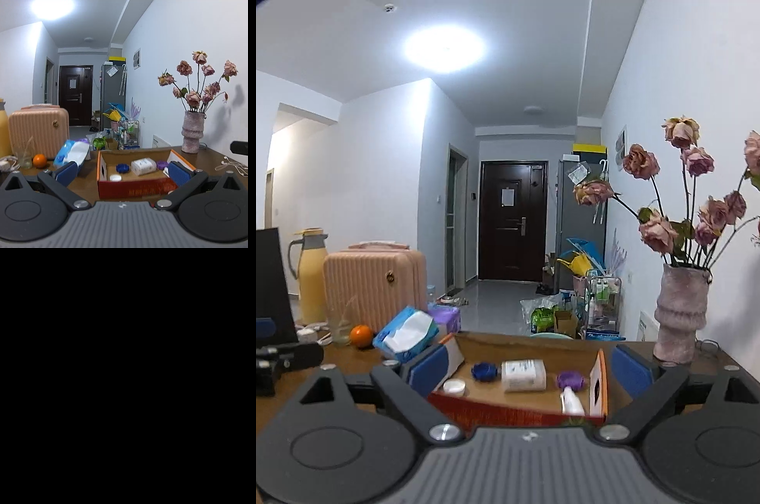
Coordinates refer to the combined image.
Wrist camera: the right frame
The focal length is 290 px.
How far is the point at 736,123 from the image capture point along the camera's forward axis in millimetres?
576

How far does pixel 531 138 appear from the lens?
4.75 metres

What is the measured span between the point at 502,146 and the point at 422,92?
222.4 centimetres

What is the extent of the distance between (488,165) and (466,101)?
154.3 centimetres

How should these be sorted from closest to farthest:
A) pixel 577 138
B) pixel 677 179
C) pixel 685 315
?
pixel 685 315, pixel 677 179, pixel 577 138

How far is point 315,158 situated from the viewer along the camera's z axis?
3.10 m

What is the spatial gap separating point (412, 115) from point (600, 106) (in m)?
2.21

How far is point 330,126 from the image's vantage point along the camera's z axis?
3044mm

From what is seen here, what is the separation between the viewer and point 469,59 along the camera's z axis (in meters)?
2.44

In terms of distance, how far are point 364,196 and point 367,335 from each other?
2798 mm

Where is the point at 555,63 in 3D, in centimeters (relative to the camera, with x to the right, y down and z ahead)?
(42.6, -194.4, 247.0)

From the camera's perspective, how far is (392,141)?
2900 mm

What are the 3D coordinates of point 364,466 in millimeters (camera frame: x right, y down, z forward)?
(-29, 39, 38)

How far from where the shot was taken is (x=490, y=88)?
3.18m

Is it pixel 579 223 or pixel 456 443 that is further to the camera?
pixel 579 223

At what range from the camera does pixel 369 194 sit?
297.9 centimetres
